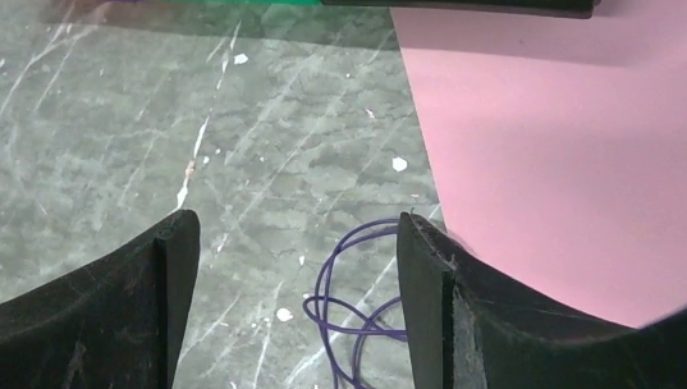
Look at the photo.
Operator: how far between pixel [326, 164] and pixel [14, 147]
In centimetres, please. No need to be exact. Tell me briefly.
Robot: The distance separating pixel [326, 164] and pixel [14, 147] is roughly 24 centimetres.
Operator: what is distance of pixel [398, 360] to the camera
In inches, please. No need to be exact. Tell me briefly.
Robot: From the lens, pixel [398, 360] is about 10 inches away.
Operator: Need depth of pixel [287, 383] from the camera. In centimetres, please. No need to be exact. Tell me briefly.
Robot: In camera coordinates, pixel [287, 383] has a depth of 28 centimetres.
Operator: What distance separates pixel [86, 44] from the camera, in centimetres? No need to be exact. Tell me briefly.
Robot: In this image, the depth of pixel [86, 44] is roughly 35 centimetres.
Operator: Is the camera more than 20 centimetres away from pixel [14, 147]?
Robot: Yes.
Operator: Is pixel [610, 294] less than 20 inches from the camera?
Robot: Yes.
